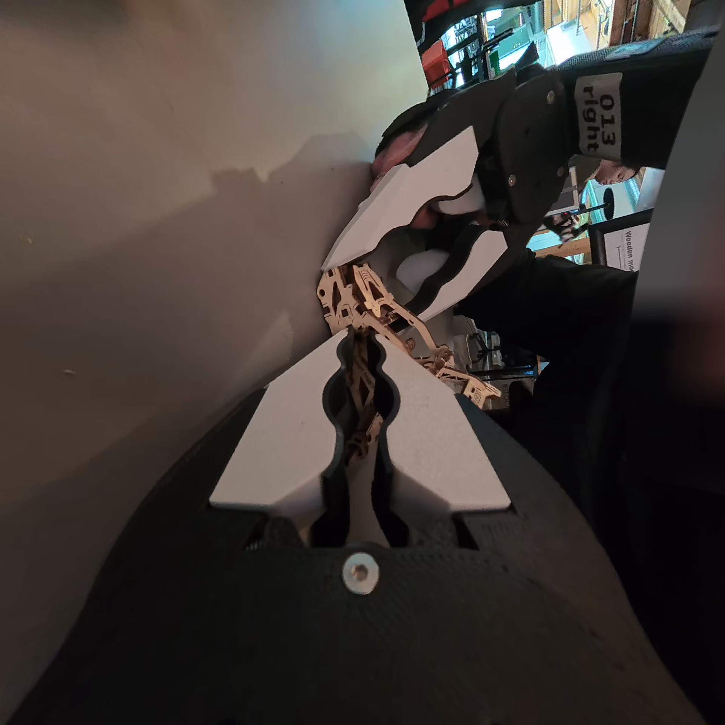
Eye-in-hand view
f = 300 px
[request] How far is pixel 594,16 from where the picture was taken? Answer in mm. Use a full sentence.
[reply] Relative to the camera, pixel 594,16 sits at a depth of 4177 mm.
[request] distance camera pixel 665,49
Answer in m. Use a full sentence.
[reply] From the lens, pixel 665,49 is about 0.121 m away.
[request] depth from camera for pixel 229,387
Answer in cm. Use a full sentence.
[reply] From the viewpoint of this photo, pixel 229,387 is 10.6 cm away.
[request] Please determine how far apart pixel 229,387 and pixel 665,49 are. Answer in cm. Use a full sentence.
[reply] Pixel 229,387 and pixel 665,49 sit about 21.4 cm from each other.
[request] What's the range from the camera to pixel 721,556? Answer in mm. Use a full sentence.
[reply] The distance from the camera to pixel 721,556 is 181 mm.
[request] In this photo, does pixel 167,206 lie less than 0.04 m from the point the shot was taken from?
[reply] no
